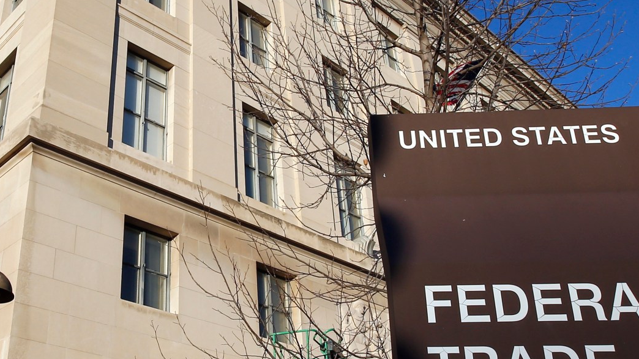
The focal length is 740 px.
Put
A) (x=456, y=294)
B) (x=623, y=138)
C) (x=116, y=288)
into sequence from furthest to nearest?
1. (x=116, y=288)
2. (x=623, y=138)
3. (x=456, y=294)

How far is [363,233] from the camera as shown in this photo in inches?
873

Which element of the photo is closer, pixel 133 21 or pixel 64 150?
pixel 64 150

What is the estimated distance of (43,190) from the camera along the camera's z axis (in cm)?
1409

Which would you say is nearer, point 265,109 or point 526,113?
point 526,113

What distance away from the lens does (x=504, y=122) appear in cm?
336

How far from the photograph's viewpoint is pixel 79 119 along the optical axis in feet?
51.7

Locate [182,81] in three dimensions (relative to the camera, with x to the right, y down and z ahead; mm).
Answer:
(-3562, -2533, 18774)

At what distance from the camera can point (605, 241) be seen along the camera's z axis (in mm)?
2947

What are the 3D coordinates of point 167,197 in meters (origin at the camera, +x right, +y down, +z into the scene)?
(-3.49, 0.41, 16.56)

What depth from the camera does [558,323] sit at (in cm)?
275

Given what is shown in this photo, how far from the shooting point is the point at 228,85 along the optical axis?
1990cm

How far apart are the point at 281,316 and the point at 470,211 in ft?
51.2

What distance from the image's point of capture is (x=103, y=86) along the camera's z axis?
16.6 metres

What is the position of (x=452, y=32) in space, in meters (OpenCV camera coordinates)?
(1.63, -1.89, 9.92)

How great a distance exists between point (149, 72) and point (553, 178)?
16.3 m

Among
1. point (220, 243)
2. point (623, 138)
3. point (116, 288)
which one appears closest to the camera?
point (623, 138)

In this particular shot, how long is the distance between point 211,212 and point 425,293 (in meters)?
14.9

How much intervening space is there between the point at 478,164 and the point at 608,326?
797 mm

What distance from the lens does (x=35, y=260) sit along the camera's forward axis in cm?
1333

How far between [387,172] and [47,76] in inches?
553

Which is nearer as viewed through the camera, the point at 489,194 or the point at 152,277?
the point at 489,194

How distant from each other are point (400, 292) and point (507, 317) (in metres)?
0.38
